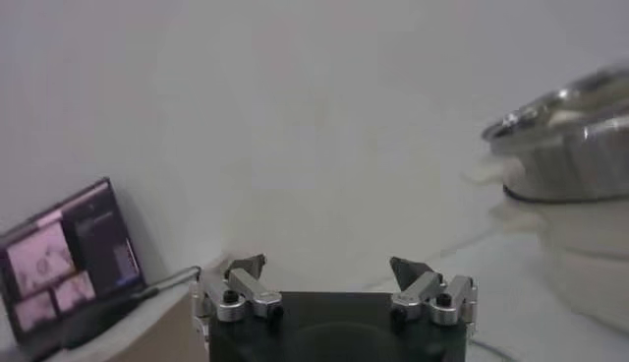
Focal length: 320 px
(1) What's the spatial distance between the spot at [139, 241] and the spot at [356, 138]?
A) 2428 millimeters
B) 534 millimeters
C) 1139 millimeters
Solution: B
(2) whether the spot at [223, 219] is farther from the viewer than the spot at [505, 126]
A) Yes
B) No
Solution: A
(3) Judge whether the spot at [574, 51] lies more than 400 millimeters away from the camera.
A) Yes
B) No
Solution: A
